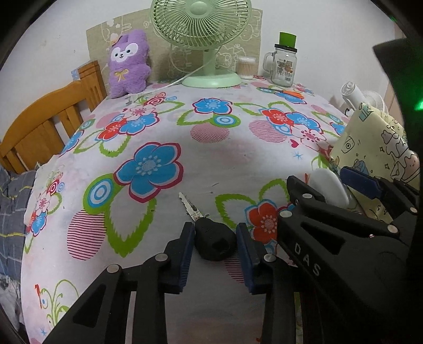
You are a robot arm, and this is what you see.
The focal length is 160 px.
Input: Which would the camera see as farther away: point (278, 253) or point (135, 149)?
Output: I think point (135, 149).
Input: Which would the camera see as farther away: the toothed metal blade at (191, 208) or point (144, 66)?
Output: I think point (144, 66).
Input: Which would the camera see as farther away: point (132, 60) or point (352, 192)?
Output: I think point (132, 60).
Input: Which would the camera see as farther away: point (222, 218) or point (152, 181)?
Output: I think point (152, 181).
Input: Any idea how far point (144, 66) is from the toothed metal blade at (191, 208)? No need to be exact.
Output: They're about 17 inches apart.
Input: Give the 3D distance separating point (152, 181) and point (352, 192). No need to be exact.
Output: About 9 inches.
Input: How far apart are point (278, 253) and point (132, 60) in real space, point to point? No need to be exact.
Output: My estimate is 20 inches.
